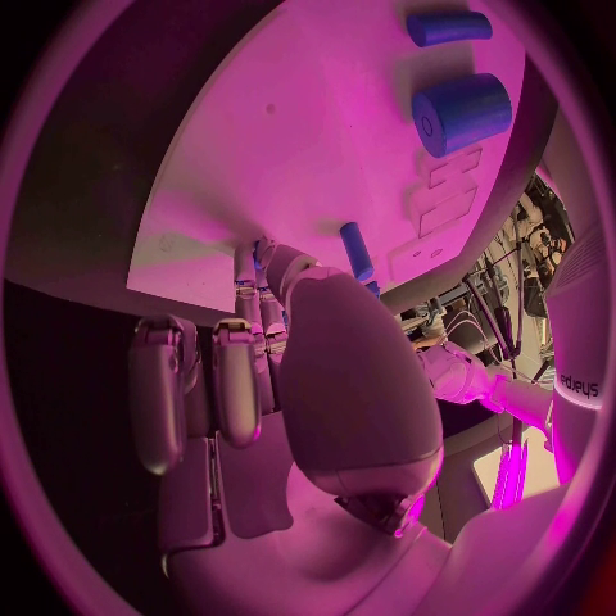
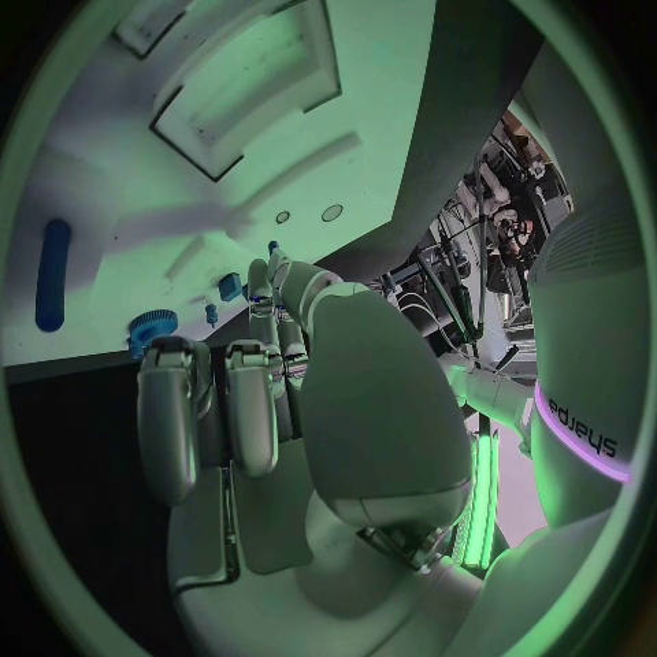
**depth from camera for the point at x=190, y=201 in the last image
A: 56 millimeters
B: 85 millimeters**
B

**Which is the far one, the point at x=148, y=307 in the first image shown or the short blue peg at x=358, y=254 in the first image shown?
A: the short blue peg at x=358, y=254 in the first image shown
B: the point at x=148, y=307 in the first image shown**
B

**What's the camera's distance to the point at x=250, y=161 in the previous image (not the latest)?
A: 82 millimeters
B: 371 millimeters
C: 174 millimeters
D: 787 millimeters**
A

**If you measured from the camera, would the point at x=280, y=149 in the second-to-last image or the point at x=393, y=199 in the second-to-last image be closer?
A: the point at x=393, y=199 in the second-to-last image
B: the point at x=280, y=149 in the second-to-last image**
B

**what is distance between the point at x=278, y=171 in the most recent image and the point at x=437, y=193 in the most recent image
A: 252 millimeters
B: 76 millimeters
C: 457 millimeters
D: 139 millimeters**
A

